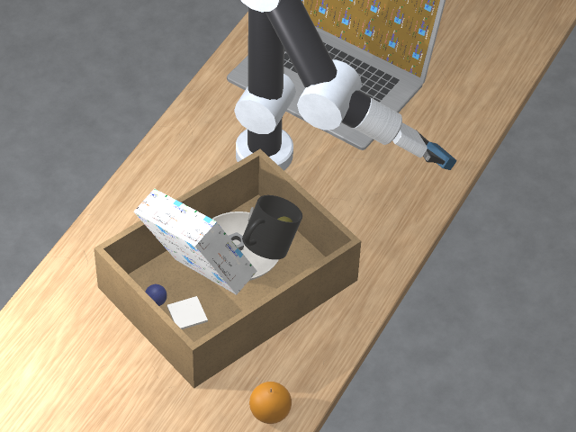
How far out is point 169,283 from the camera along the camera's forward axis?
319.0 cm

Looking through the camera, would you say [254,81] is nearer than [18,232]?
Yes

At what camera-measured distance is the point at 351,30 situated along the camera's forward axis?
3.586 metres

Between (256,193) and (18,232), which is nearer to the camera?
(256,193)

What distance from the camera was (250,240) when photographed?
3136 millimetres

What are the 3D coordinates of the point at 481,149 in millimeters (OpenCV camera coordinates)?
(402, -137, 3439)

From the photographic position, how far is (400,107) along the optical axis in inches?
137.63

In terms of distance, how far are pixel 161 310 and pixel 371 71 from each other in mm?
840

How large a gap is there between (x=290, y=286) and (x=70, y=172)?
142.0 cm

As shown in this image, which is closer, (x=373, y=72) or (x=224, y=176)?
(x=224, y=176)

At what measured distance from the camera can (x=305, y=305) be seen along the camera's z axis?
3.131 meters

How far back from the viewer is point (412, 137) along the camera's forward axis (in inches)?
123.40

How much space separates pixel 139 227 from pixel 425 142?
22.68 inches

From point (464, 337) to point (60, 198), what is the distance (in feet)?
3.593

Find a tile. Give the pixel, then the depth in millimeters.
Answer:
[187, 312], 3140 millimeters

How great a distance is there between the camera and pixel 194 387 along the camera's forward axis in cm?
303.9

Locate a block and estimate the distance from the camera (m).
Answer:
(442, 155), 3.172 m

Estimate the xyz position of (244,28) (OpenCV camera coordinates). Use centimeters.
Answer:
(-9.6, -41.3, 365.6)

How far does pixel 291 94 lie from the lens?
328.9cm
